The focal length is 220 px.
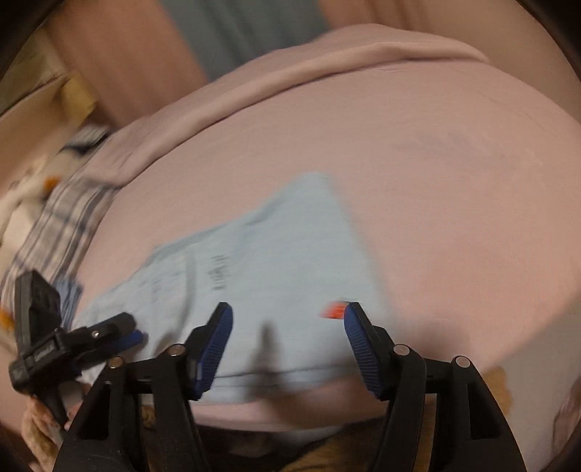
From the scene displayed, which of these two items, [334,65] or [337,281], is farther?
[334,65]

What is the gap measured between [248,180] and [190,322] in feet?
0.75

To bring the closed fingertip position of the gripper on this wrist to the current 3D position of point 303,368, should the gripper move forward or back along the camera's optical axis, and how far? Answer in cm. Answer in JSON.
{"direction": "forward", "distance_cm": 3.0}

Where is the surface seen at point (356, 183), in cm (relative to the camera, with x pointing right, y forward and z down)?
(8.0, 25.0, -7.7)

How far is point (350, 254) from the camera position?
0.20 m

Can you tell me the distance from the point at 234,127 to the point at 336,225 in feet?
1.63

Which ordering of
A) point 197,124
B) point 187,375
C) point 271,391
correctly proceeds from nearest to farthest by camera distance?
point 187,375 → point 271,391 → point 197,124

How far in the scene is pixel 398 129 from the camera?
28.3cm

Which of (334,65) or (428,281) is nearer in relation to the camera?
(428,281)

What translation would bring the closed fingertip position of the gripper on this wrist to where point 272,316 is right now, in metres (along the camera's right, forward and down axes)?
(-0.016, 0.067, 0.025)

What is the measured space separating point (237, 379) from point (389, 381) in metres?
0.15

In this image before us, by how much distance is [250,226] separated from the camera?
27.2 cm

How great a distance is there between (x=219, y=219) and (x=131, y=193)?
1.964ft

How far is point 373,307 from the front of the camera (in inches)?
6.54

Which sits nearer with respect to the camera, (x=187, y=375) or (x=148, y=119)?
(x=187, y=375)

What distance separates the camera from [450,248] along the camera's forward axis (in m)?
0.16

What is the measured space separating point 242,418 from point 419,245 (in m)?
0.22

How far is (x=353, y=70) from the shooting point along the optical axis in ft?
1.63

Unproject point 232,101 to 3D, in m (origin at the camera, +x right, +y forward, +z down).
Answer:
(-0.176, 0.572, -0.455)

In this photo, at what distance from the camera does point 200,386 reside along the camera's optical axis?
0.06 meters

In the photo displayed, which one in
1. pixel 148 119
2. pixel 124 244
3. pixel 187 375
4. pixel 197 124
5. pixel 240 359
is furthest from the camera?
pixel 148 119

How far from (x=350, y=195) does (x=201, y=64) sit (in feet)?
4.72

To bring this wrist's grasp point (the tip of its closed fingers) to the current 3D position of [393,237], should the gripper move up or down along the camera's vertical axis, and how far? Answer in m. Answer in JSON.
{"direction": "up", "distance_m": 0.047}

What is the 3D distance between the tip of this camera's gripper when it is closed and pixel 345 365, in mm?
69

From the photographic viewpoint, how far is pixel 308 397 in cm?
14.5

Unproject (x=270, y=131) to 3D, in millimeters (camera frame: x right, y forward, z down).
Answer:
(-40, 433, -249)

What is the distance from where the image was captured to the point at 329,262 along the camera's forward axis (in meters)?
0.20
